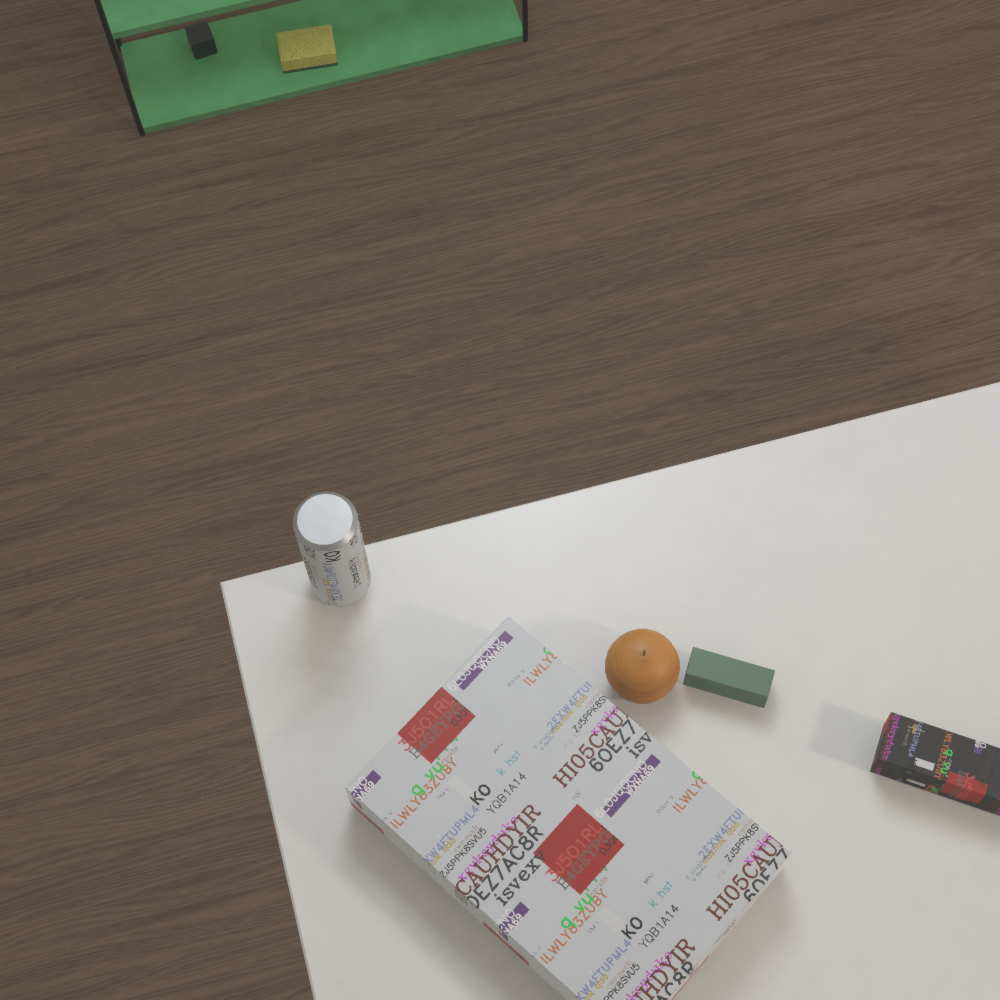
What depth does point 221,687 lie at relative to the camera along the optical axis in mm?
2510

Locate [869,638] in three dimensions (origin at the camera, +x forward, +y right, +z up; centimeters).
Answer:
(160.4, 31.8, -11.9)

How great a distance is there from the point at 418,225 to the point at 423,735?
1.415 metres

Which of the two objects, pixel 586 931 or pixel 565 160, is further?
pixel 565 160

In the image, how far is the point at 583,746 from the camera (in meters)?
1.514

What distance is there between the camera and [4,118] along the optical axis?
9.497 ft

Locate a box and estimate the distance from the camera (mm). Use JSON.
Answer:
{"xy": [566, 826], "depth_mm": 1488}

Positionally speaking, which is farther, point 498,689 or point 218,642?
point 218,642

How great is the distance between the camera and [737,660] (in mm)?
1568

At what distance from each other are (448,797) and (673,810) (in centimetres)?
18.1

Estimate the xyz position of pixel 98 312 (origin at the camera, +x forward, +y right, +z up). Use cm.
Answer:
(275.0, -59.2, 27.7)

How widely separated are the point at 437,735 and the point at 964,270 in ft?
5.004

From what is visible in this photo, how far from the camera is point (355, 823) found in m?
1.548

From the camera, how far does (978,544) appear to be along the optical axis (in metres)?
1.637

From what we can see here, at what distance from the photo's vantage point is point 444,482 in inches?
103.37

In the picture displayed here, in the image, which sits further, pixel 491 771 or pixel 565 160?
pixel 565 160

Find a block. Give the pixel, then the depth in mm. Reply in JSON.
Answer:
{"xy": [728, 677], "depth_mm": 1562}

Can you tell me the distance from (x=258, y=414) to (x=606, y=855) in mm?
1336

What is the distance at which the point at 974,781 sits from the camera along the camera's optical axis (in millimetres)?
1512
